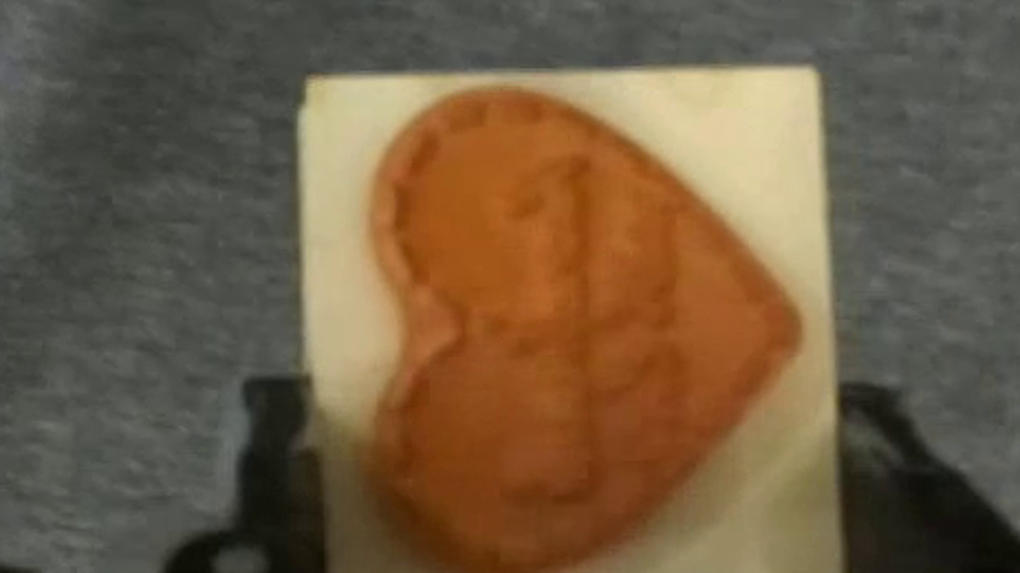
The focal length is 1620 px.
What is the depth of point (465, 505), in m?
0.148
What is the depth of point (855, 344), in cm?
25.7
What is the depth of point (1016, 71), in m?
0.243
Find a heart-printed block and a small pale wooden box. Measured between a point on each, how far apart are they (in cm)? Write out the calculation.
Heart-printed block: at (606, 331), depth ≈ 14.9 cm
Small pale wooden box: at (743, 530), depth ≈ 15.2 cm
Gap across the image ≈ 2.3 cm
Depth gap = 15.2 − 14.9 = 0.3 cm
Distance = √(gap across the image² + depth gap²) = √(2.3² + 0.3²) = 2.3 cm
